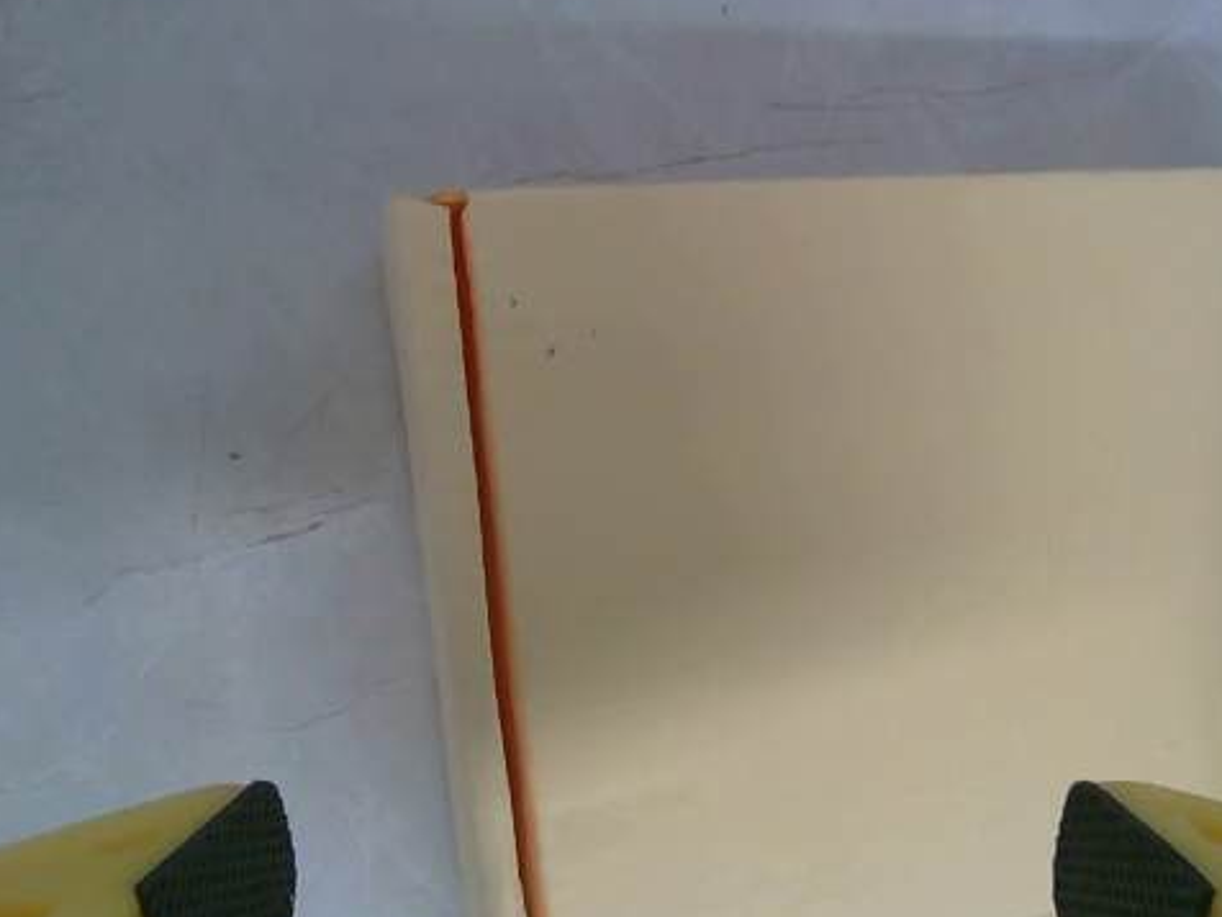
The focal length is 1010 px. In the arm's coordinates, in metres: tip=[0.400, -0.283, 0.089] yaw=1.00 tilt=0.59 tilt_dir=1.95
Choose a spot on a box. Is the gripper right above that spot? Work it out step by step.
Box: at (935, 581)
Going straight down, the gripper lands at: (572, 749)
Offset right in the image ~ 0.052 m
Offset up in the image ~ 0.018 m
Image right, in the arm's axes = (cos(yaw), sin(yaw)) = (cos(1.00), sin(1.00)) = (0.540, 0.841)
Image up, in the arm's axes = (-sin(yaw), cos(yaw)) = (-0.841, 0.540)
Move = offset right * image right + offset up * image up = 0.052 * (0.540, 0.841) + 0.018 * (-0.841, 0.540) = (0.013, 0.053) m
Target = tip + move = (0.400, -0.283) + (0.013, 0.053) = (0.413, -0.230) m
Length of the move = sqrt(0.013**2 + 0.053**2) = 0.055 m
Lined up (within 0.02 m)? 0.055 >= 0.02, so no
